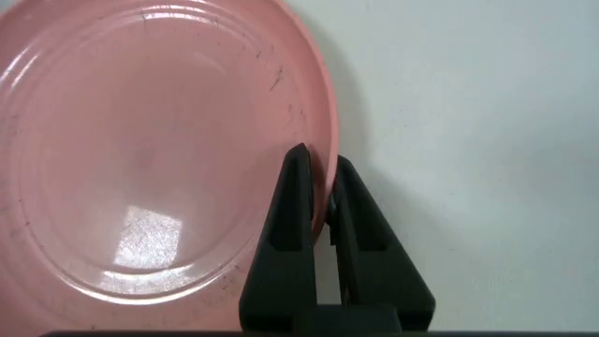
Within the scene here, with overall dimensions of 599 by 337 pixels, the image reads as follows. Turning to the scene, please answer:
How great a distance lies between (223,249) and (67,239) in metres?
0.075

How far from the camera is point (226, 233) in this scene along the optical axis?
14.0 cm

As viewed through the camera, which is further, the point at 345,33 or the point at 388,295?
the point at 345,33

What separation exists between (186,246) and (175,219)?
0.045ft

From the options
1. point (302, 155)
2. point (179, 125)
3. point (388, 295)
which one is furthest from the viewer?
point (179, 125)

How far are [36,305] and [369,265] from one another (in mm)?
150

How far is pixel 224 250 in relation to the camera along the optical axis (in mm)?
138

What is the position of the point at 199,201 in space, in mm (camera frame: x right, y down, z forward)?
(-46, 16, 144)

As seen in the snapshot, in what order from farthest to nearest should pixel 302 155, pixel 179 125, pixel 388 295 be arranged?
1. pixel 179 125
2. pixel 302 155
3. pixel 388 295

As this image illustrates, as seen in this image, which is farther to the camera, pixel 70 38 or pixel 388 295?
pixel 70 38

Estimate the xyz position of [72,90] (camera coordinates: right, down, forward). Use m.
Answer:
(-0.118, -0.041, 0.160)

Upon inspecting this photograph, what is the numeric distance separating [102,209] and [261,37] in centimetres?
11.2

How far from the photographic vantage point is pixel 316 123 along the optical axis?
0.129 metres

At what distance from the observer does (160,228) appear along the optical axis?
0.141m

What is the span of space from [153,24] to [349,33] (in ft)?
0.333

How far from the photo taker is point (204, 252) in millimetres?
138

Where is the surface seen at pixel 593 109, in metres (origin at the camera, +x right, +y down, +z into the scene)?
(0.138, -0.027, 0.140)

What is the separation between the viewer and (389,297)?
0.067 m

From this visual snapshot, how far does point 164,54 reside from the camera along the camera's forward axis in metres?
0.157

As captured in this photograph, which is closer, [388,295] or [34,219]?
[388,295]

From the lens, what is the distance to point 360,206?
0.092 m

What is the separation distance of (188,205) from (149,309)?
0.048 m

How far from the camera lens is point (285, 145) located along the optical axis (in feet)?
0.454
